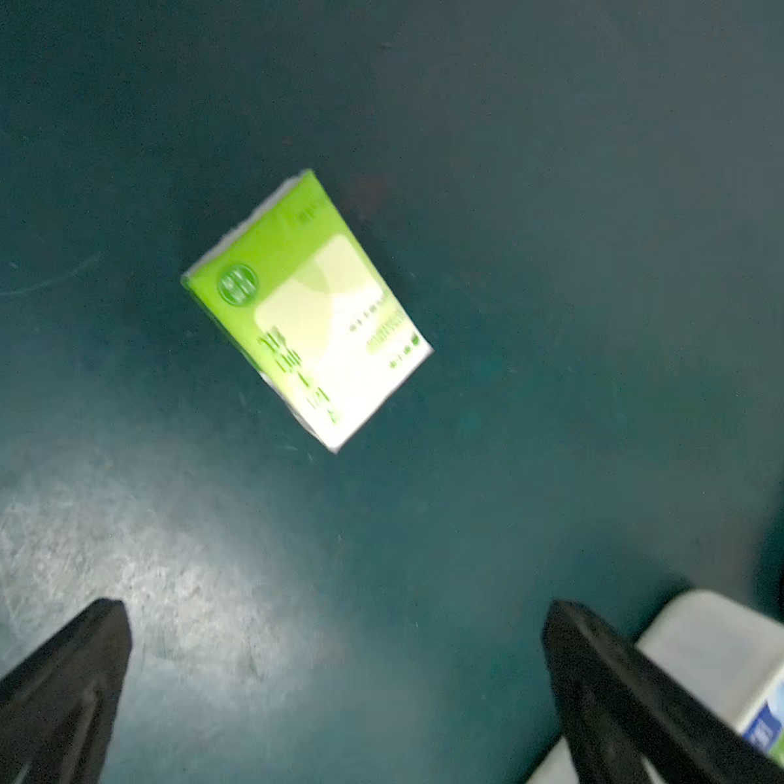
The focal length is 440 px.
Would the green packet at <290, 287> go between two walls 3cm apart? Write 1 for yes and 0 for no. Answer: 0
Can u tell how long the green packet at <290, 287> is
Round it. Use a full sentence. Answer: The maximum extent of the green packet at <290, 287> is roughly 7cm.
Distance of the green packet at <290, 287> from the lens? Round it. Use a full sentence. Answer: The image puts the green packet at <290, 287> at a depth of 14cm.
